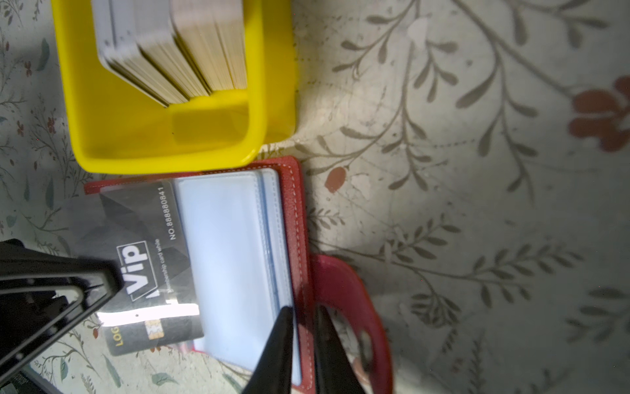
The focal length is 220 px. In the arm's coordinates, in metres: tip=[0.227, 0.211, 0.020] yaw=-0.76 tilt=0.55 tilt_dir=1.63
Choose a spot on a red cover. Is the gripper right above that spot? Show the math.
Red cover: at (338, 290)
Going straight down, the gripper lands at: (305, 313)
Offset right in the picture ≈ 0.013 m
Offset up in the picture ≈ 0.011 m
Picture right, in the arm's axes = (cos(yaw), sin(yaw)) = (cos(-0.76), sin(-0.76)) = (0.725, -0.689)
Picture up, in the arm's axes = (-sin(yaw), cos(yaw)) = (0.689, 0.725)
Move = offset right × picture right + offset up × picture up = 0.013 × (0.725, -0.689) + 0.011 × (0.689, 0.725) = (0.017, -0.001) m
Goal = tip + move = (0.227, 0.211) + (0.017, -0.001) = (0.244, 0.210) m
Distance to move = √(0.017² + (-0.001)²) = 0.017 m
Lined up (within 0.02 m)? 0.017 < 0.02, so yes
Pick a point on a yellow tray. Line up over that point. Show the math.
Yellow tray: at (130, 136)
Going straight down, the gripper lands at: (305, 313)
Offset right in the picture ≈ -0.082 m
Offset up in the picture ≈ 0.074 m
Picture right, in the arm's axes = (cos(yaw), sin(yaw)) = (cos(-0.76), sin(-0.76)) = (0.725, -0.689)
Picture up, in the arm's axes = (-sin(yaw), cos(yaw)) = (0.689, 0.725)
Move = offset right × picture right + offset up × picture up = -0.082 × (0.725, -0.689) + 0.074 × (0.689, 0.725) = (-0.008, 0.110) m
Goal = tip + move = (0.227, 0.211) + (-0.008, 0.110) = (0.219, 0.321) m
Distance to move = √((-0.008)² + 0.110²) = 0.110 m
Lined up to begin with (within 0.02 m)? 0.110 ≥ 0.02, so no
